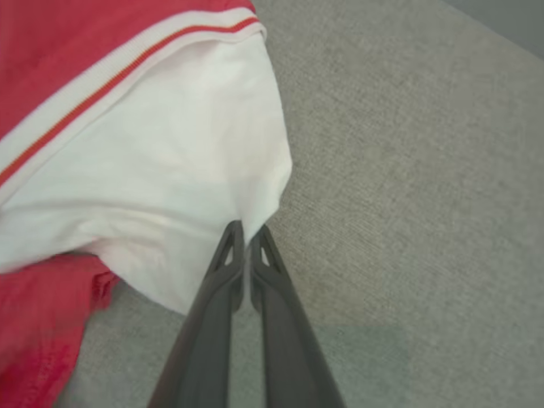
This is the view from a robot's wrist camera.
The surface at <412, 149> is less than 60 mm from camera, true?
no
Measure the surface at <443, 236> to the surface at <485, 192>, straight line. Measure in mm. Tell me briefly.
Approximately 34 mm.
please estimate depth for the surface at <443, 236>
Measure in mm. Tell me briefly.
152 mm, roughly.
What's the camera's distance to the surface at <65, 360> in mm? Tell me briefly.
Close to 116 mm.
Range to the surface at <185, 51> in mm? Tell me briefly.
I'd say 127 mm.
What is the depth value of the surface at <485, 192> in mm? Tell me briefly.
Maybe 158 mm.
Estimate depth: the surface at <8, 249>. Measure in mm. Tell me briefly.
The depth is 104 mm.
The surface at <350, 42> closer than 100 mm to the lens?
no
